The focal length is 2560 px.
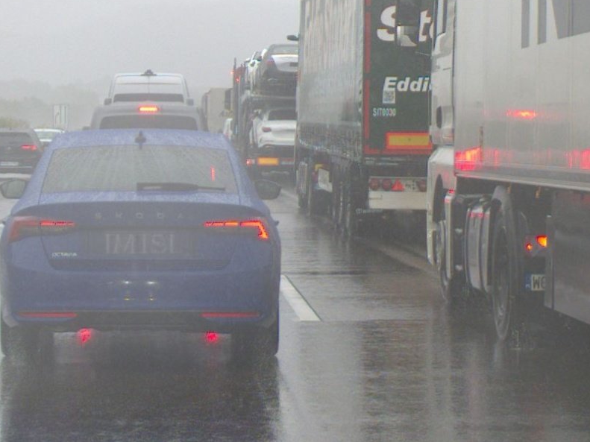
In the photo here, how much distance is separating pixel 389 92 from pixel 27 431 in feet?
54.9

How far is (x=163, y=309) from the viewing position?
48.8ft

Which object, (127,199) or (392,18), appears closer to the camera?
(127,199)

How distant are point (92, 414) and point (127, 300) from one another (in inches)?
27.7

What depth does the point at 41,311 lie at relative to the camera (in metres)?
14.9

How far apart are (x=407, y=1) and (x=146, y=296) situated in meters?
16.6

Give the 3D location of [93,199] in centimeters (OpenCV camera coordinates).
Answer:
(-119, -13, 1511)

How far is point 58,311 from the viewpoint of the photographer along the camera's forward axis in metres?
14.9

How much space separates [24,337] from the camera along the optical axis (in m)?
15.0

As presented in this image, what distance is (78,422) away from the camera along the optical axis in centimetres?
1490

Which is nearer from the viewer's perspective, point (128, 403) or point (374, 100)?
point (128, 403)

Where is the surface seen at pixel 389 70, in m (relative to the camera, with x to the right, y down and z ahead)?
(1.14, -1.80, 30.85)

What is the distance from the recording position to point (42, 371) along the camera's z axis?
1538 centimetres

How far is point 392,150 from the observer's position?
102 ft

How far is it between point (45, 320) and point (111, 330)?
0.40m

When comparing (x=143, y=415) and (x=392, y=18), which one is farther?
(x=392, y=18)

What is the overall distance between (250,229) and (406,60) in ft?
53.5

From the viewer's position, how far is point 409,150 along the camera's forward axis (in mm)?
31202

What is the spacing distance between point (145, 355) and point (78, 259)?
68cm

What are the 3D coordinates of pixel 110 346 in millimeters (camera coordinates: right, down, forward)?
(-1084, 737, 15006)

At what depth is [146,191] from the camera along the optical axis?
14877mm
